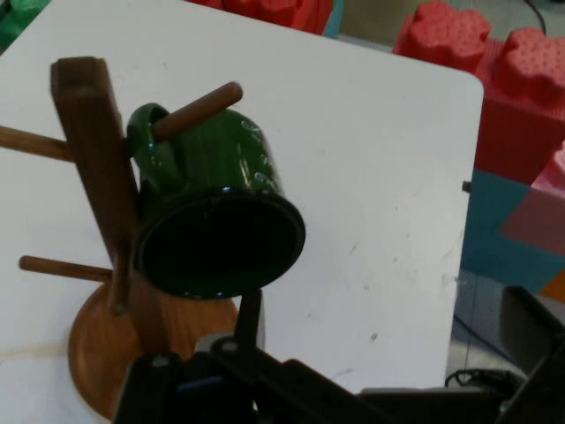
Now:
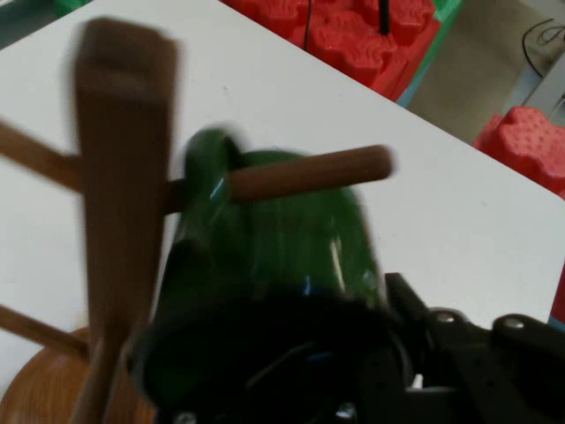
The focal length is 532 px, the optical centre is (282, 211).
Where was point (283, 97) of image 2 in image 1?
[214, 57]
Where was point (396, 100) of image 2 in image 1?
[324, 27]
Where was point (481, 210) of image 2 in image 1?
[401, 104]
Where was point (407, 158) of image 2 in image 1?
[331, 78]
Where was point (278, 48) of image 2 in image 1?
[198, 15]
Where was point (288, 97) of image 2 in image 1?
[218, 56]
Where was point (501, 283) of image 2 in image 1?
[428, 157]
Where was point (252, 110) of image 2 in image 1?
[191, 76]
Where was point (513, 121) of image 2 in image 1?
[421, 18]
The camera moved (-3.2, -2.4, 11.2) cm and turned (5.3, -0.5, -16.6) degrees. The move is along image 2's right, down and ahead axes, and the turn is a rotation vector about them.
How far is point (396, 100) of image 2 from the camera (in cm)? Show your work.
In image 1: (324, 27)
Lens distortion: small
With the camera's turn undone = (324, 27) rotated by (-5.3, 0.5, 16.6) degrees = (370, 99)
Parallax in x = 370 − 396 = -26 px
Pixels from centre = 370 − 282 = 88 px
Depth = (focal length × move right − pixels from centre × move ahead) ÷ parallax = (532 × (-3.2) − 88 × 11.2) ÷ (-26) = (-1702.4 − 985.6) ÷ (-26) = -2688 ÷ (-26) = 103.4 cm
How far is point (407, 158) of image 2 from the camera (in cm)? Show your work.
In image 1: (331, 78)
Lens distortion: small
With the camera's turn undone = (331, 78) rotated by (-5.3, 0.5, 16.6) degrees = (363, 148)
Parallax in x = 363 − 407 = -44 px
Pixels from centre = 363 − 282 = 81 px
Depth = (focal length × move right − pixels from centre × move ahead) ÷ parallax = (532 × (-3.2) − 81 × 11.2) ÷ (-44) = (-1702.4 − 907.2) ÷ (-44) = -2609.6 ÷ (-44) = 59.3 cm
